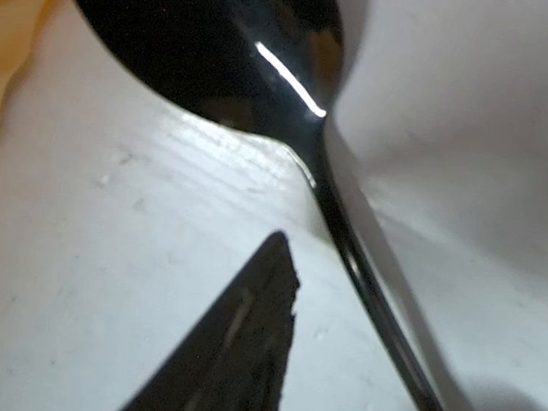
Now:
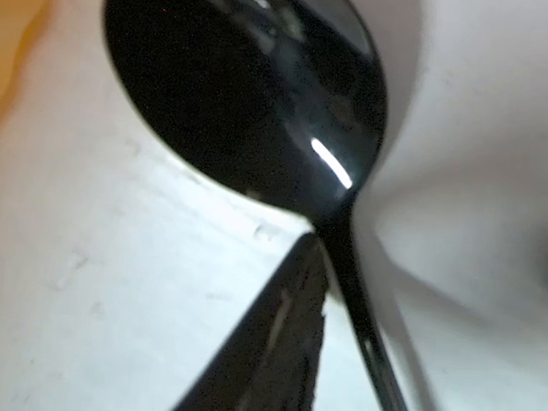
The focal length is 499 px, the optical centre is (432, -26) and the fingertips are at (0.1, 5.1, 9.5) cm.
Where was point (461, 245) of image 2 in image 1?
[454, 199]
